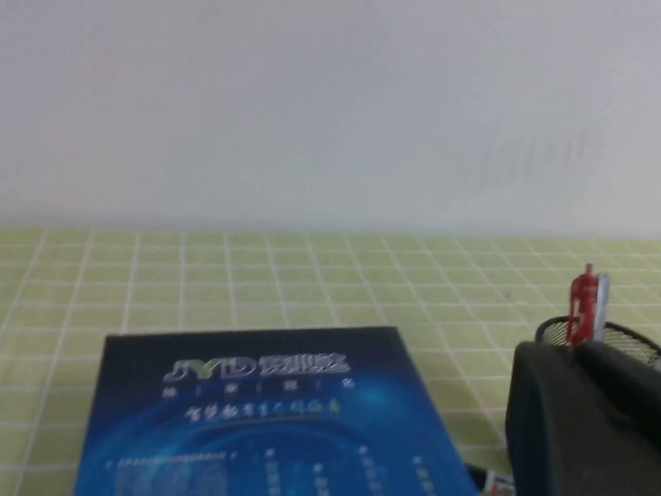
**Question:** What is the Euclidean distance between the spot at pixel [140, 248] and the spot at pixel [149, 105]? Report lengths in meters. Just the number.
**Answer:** 0.156

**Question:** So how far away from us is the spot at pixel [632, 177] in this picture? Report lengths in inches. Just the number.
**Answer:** 32.0

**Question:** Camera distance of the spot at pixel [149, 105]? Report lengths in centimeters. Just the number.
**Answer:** 67.0

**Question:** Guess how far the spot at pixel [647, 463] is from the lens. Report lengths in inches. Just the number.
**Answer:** 3.2

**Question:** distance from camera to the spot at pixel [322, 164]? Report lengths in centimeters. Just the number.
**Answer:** 73.8

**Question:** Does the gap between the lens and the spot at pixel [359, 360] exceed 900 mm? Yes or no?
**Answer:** no

